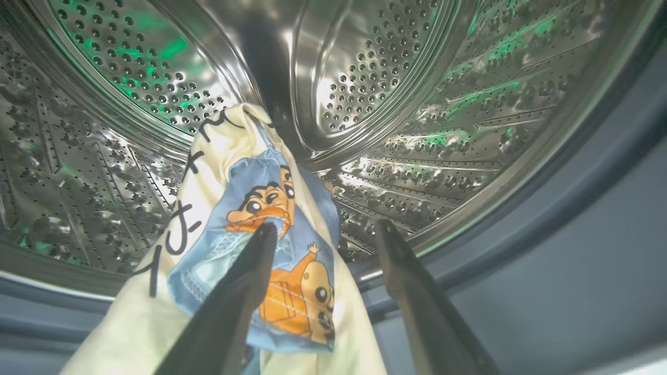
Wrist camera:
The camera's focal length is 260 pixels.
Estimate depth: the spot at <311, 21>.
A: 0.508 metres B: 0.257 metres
B
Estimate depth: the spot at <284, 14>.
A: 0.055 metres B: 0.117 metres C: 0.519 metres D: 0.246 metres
D
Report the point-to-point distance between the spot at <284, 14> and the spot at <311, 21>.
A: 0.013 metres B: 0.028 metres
B
